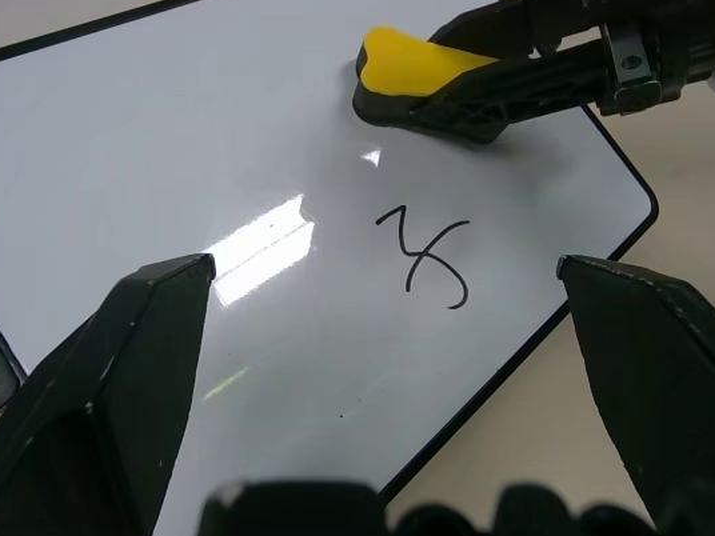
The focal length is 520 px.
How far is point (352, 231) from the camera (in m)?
0.200
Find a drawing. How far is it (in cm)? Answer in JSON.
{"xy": [400, 211], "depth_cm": 21.1}
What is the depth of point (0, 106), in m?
0.171
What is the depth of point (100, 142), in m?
0.179
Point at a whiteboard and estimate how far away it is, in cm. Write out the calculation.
Pixel: (190, 128)
Opposite edges: (141, 17), (444, 424)
Apparent size = √((444 − 141)² + (424 − 17)²) = 507 px
Physical size ≈ 19.0 cm
Distance from the camera = focal length × physical size / apparent size = 520 × 19.0 / 507 = 19.5 cm
